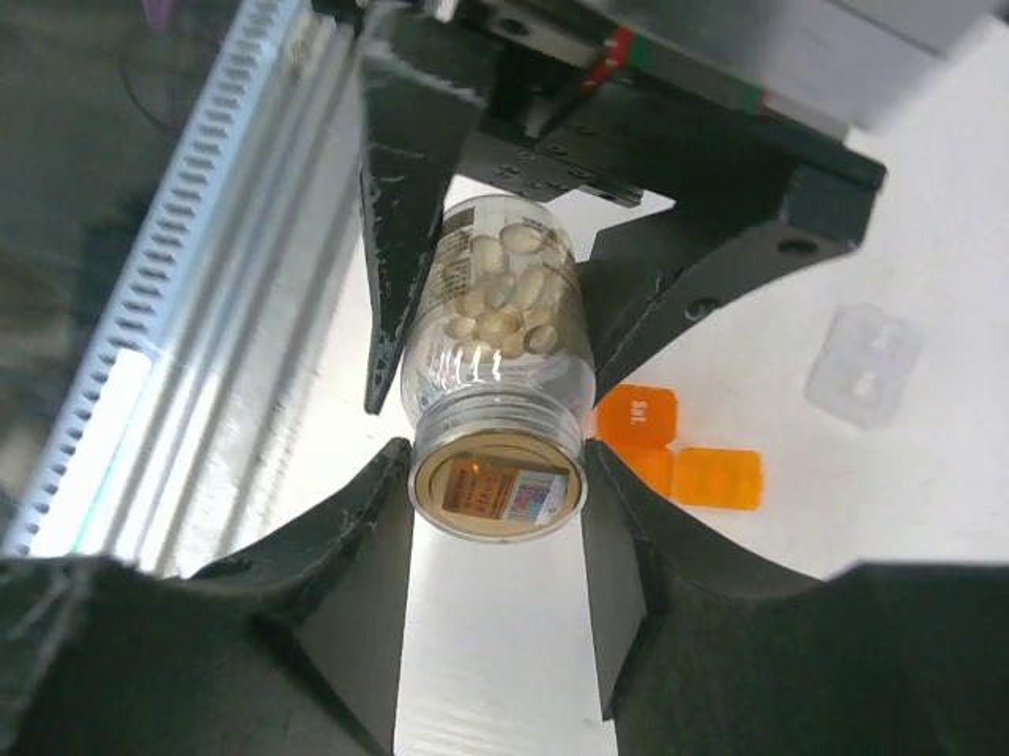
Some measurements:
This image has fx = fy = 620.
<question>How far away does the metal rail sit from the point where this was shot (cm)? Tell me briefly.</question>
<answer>Around 32.5 cm.</answer>
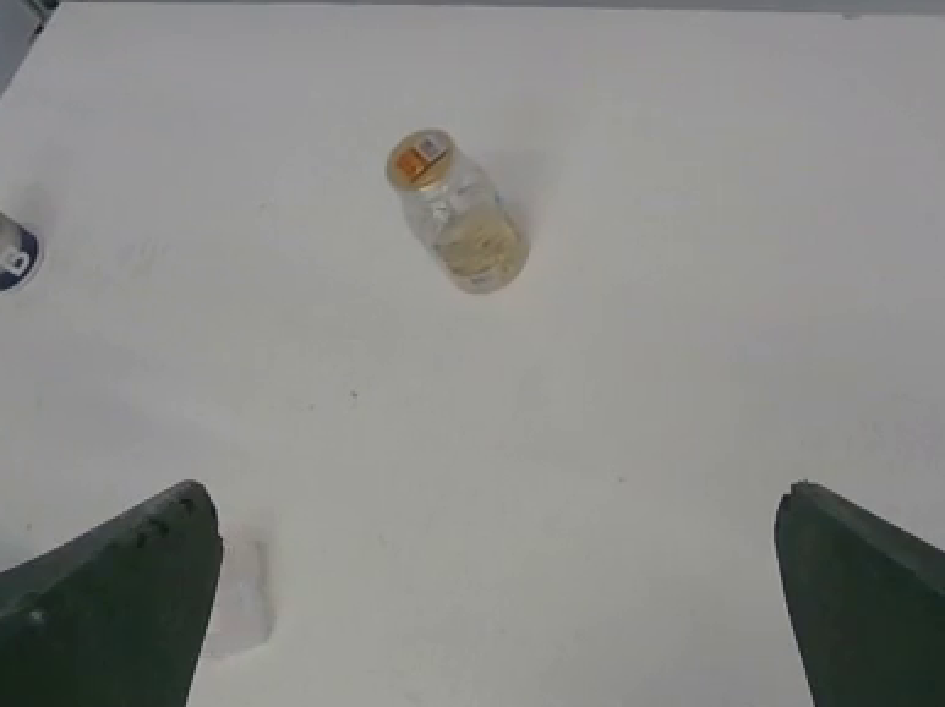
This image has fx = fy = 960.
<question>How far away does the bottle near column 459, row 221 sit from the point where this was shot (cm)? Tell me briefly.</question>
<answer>Around 49.6 cm.</answer>
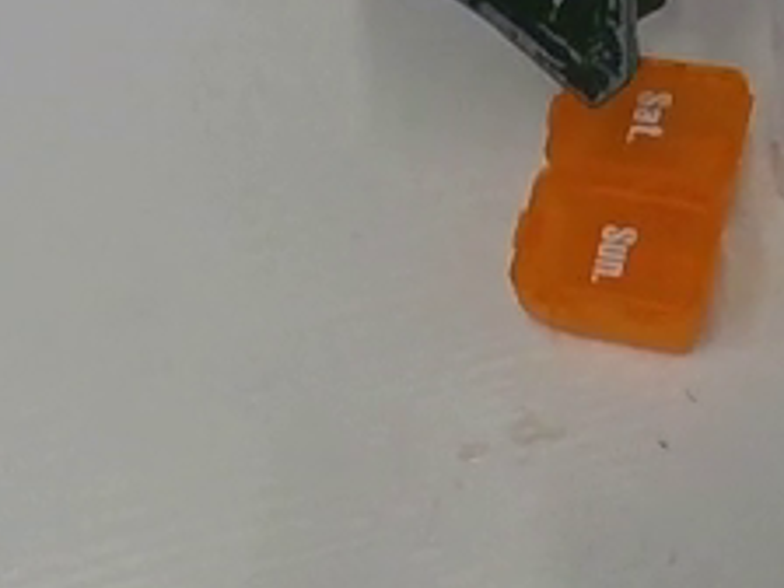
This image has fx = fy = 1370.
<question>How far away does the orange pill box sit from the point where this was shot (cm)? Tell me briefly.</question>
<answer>Around 27.3 cm.</answer>
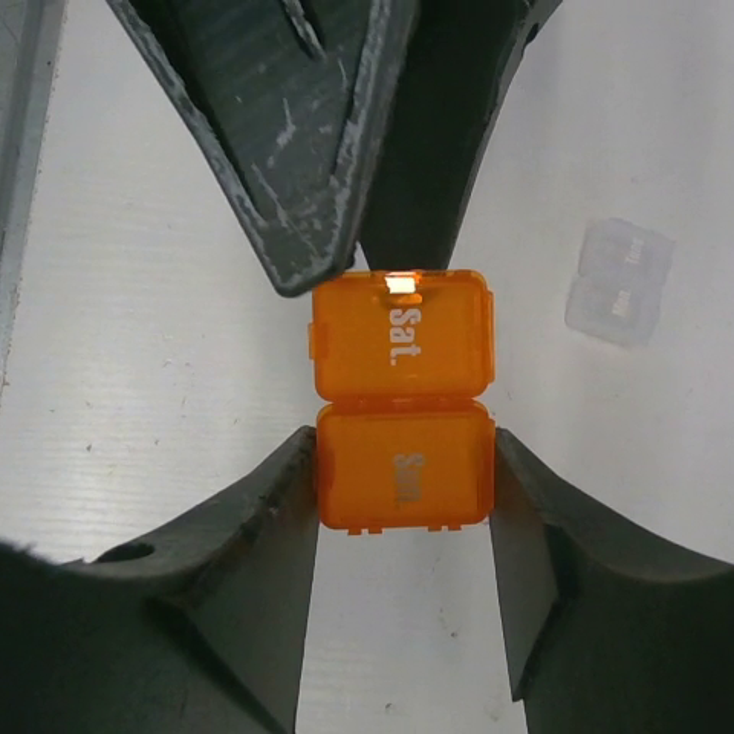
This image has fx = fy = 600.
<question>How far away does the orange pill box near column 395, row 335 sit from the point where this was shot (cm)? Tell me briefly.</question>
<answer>Around 13.1 cm.</answer>
